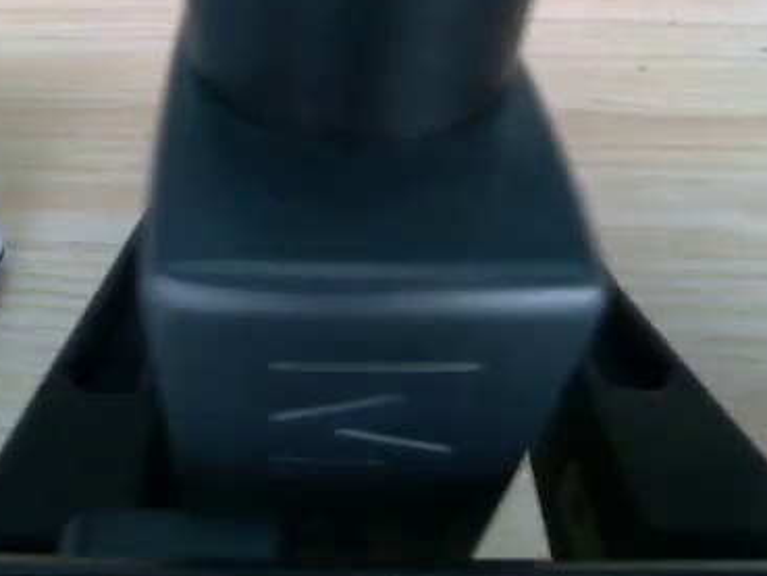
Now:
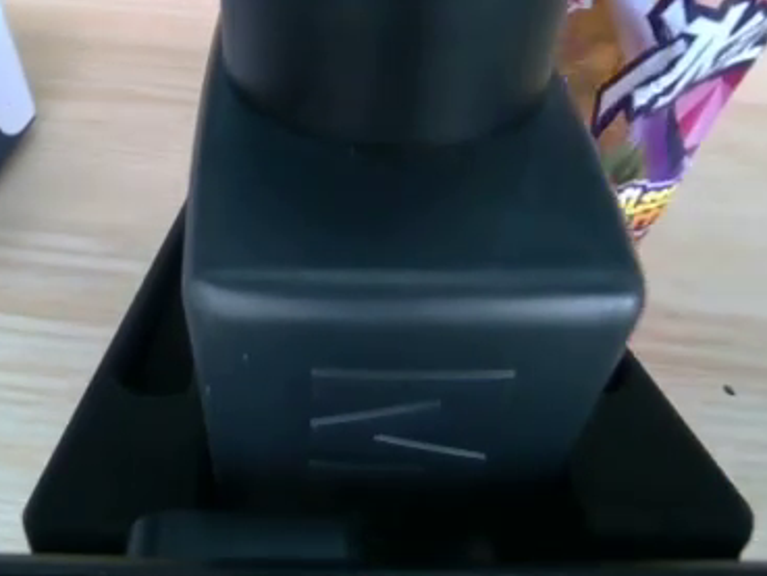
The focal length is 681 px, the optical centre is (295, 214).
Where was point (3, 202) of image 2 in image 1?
out of view
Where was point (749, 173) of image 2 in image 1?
out of view
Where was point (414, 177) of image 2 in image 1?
on the gripper
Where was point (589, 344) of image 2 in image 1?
on the gripper
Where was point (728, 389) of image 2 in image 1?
out of view
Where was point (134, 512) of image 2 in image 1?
on the gripper
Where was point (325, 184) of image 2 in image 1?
on the gripper
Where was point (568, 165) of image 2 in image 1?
on the gripper
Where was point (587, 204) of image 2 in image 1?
on the gripper
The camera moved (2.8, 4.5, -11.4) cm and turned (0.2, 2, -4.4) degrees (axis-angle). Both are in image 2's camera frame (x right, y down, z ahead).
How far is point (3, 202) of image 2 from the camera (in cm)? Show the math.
Same point in image 1: out of view, so can't triangulate
Depth by eye: about 26.3 cm
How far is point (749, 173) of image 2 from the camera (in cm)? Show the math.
Same point in image 1: out of view, so can't triangulate
Depth by eye: about 29.0 cm
